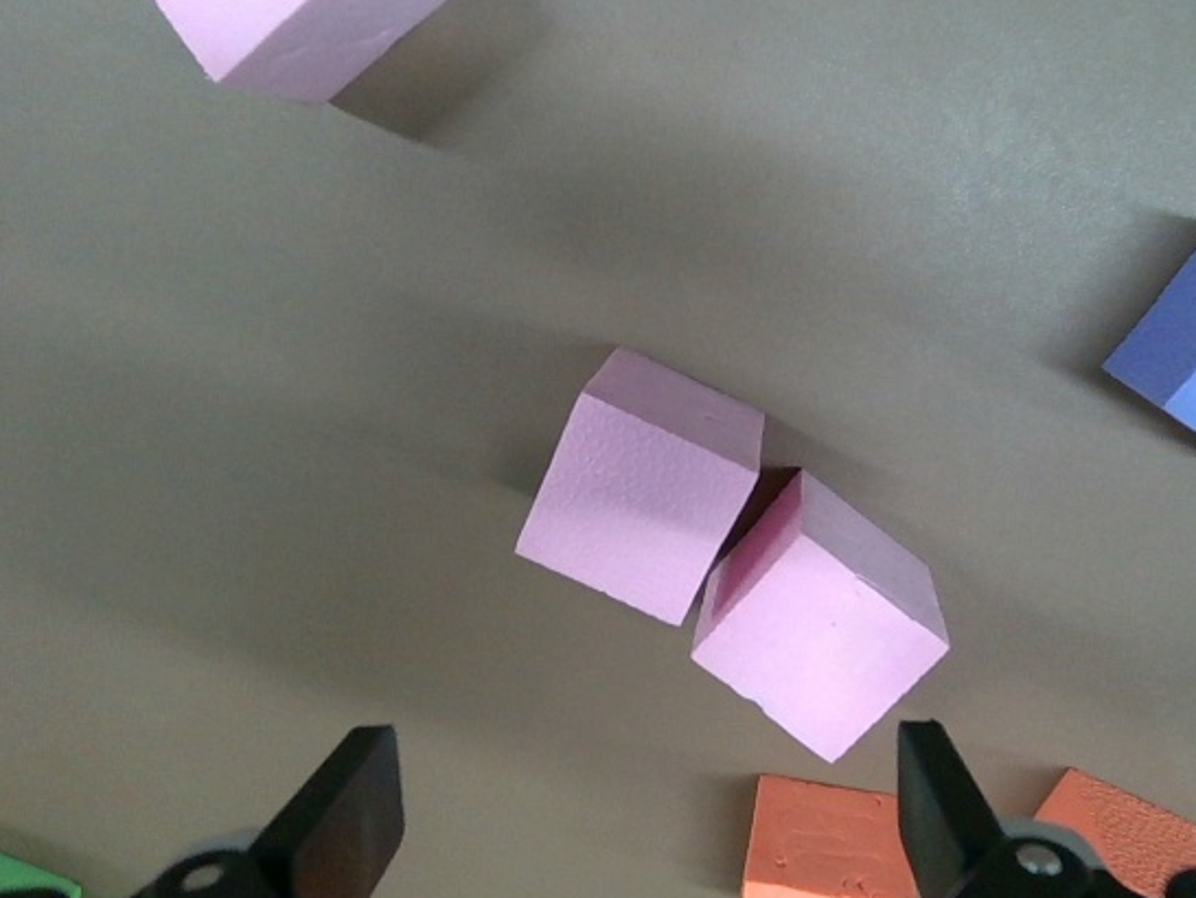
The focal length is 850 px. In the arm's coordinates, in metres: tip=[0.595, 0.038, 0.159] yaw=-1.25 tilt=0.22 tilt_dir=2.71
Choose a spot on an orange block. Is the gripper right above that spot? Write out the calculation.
Orange block: pixel (829, 883)
Going straight down, the gripper lands at: (716, 530)
Error right in the picture ≈ 0.039 m
Error up in the picture ≈ -0.143 m
Picture right, in the arm's axes = (cos(yaw), sin(yaw)) = (cos(-1.25), sin(-1.25)) = (0.315, -0.949)
Picture up, in the arm's axes = (-sin(yaw), cos(yaw)) = (0.949, 0.315)
Move = error right * picture right + error up * picture up = 0.039 * (0.315, -0.949) + (-0.143) * (0.949, 0.315) = (-0.123, -0.082) m
Target = tip + move = (0.595, 0.038) + (-0.123, -0.082) = (0.472, -0.044) m
Length of the move = sqrt((-0.123)^2 + (-0.082)^2) = 0.148 m
Lined up (within 0.02 m)? 0.148 >= 0.02, so no
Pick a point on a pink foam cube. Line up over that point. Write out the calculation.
Pink foam cube: pixel (653, 467)
Going straight down, the gripper lands at: (716, 530)
Error right in the picture ≈ -0.019 m
Error up in the picture ≈ 0.020 m
Picture right, in the arm's axes = (cos(yaw), sin(yaw)) = (cos(-1.25), sin(-1.25)) = (0.315, -0.949)
Picture up, in the arm's axes = (-sin(yaw), cos(yaw)) = (0.949, 0.315)
Move = error right * picture right + error up * picture up = -0.019 * (0.315, -0.949) + 0.020 * (0.949, 0.315) = (0.013, 0.024) m
Target = tip + move = (0.595, 0.038) + (0.013, 0.024) = (0.608, 0.062) m
Length of the move = sqrt(0.013^2 + 0.024^2) = 0.027 m
Lined up to begin with (within 0.02 m)? 0.027 >= 0.02, so no
